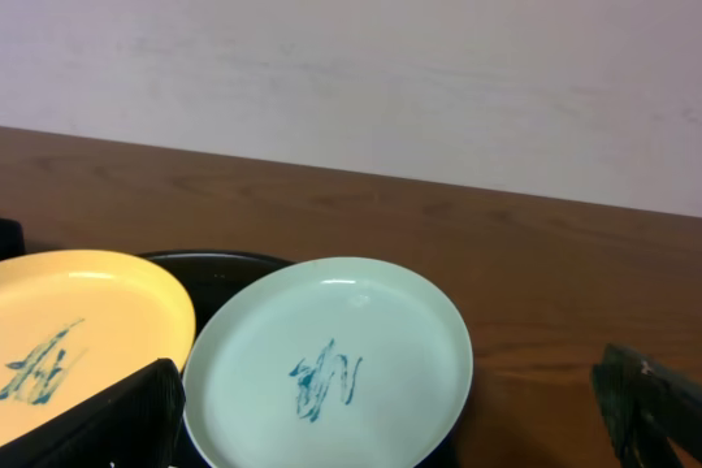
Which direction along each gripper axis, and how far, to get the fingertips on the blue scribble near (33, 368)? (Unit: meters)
left: 0.216 meters; down: 0.115 meters; forward: 0.129 meters
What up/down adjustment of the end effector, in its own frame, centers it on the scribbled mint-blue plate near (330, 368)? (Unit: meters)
down: 0.125 meters
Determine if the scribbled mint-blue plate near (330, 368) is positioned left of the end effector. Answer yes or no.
yes
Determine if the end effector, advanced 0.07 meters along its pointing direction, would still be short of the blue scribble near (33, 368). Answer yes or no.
yes
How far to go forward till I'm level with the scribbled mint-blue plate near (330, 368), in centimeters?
approximately 14.3 centimeters
